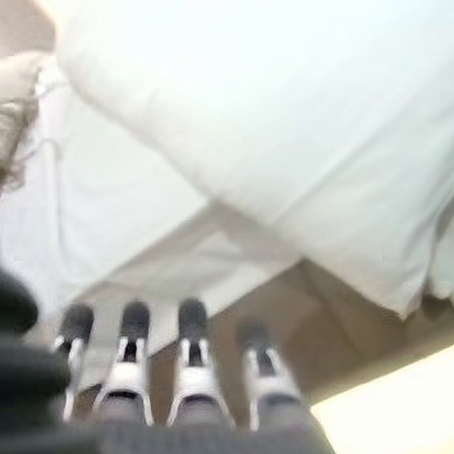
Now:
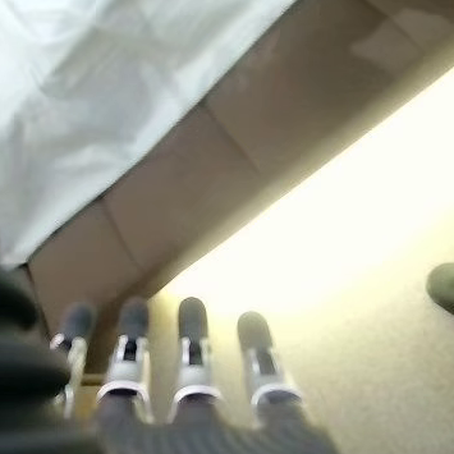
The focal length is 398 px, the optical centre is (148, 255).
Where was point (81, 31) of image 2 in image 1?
[102, 266]
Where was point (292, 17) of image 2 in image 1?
[270, 286]
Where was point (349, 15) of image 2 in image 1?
[312, 304]
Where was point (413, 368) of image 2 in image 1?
out of view
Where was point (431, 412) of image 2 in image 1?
out of view
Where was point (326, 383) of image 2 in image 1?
out of view
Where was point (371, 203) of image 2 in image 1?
out of view
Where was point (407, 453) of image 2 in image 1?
out of view
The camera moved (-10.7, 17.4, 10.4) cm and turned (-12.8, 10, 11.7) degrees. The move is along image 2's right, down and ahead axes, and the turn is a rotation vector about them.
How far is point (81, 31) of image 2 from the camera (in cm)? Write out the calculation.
In image 1: (102, 266)
Lens distortion: too large to triangulate
Depth by eye ≈ 48.9 cm
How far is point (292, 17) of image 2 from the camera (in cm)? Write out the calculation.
In image 1: (270, 286)
Lens distortion: too large to triangulate
Depth by eye ≈ 49.5 cm
